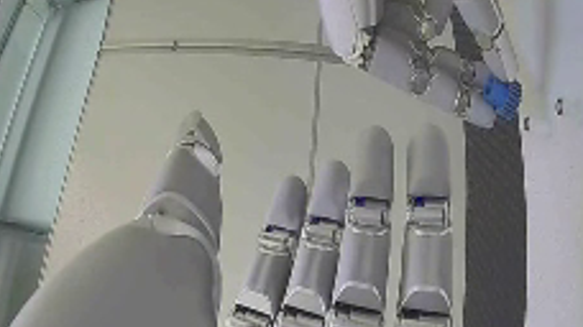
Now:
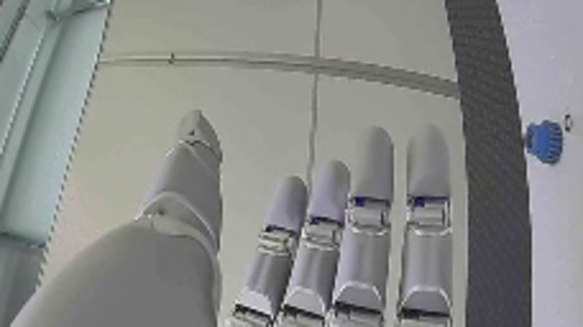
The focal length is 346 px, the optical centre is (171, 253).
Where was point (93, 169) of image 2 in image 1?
[96, 156]
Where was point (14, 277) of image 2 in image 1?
[17, 265]
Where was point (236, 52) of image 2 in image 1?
[239, 39]
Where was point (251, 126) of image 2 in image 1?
[254, 113]
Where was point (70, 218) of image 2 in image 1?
[72, 209]
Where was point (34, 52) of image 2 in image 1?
[36, 40]
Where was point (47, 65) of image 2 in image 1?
[49, 53]
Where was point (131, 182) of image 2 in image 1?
[135, 169]
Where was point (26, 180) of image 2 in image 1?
[29, 167]
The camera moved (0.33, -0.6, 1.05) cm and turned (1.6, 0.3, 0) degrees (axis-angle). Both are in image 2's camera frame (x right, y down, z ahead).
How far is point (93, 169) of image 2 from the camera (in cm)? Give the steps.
Match in image 1: (96, 156)
Lens distortion: too large to triangulate
Depth: about 118.4 cm
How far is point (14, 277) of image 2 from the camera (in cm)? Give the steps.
Match in image 1: (17, 265)
Lens distortion: too large to triangulate
Depth: about 174.8 cm
